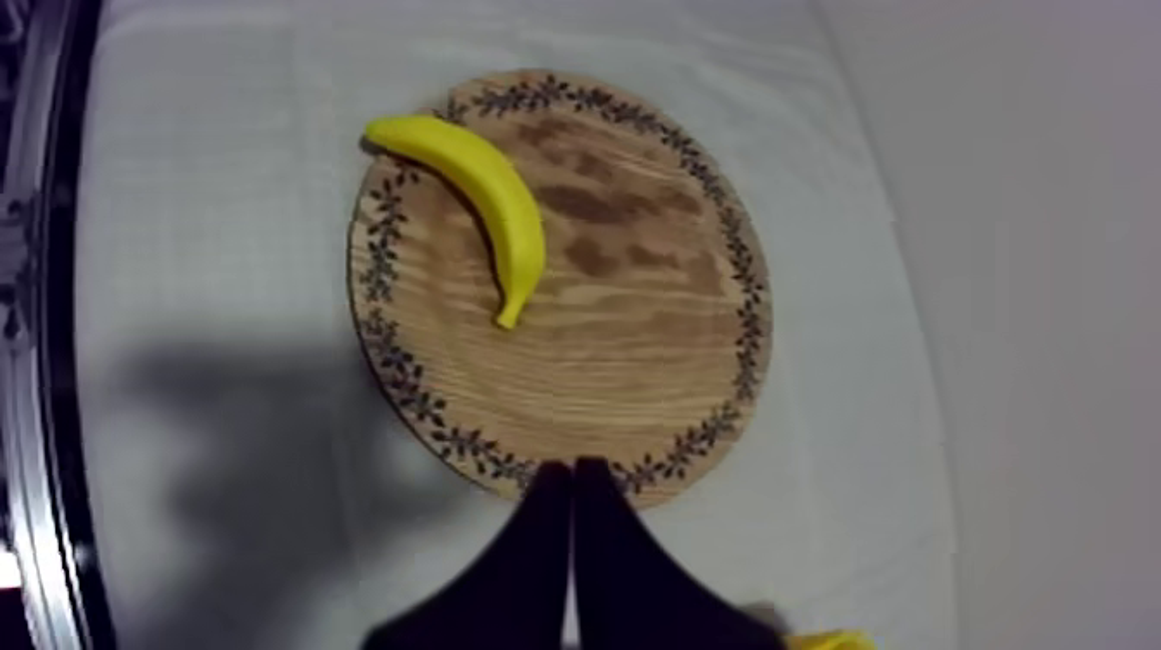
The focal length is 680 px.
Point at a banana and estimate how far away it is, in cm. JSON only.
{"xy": [425, 139], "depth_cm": 36.6}
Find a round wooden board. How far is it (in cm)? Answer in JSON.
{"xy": [619, 379], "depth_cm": 43.0}
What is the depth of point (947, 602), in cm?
55.3
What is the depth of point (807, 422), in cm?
50.4
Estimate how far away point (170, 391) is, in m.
0.30
